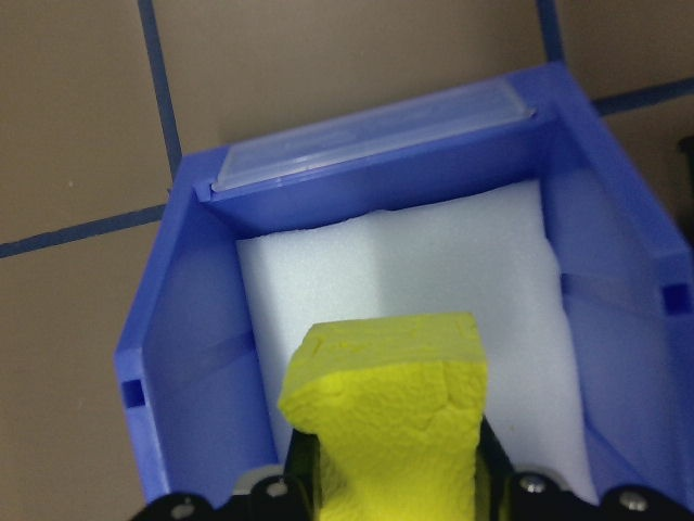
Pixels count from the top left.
**Question:** Point (81,224) to point (45,229), how far, in mm? Roughly is fine.
**Answer:** about 31 millimeters

**Question:** What's the range from the camera to point (488,279), in mm? Roughly is fine.
**Answer:** about 275 millimeters

**Question:** Report the depth value at point (241,102). Answer in mm. Roughly is fine.
**Answer:** about 331 millimeters

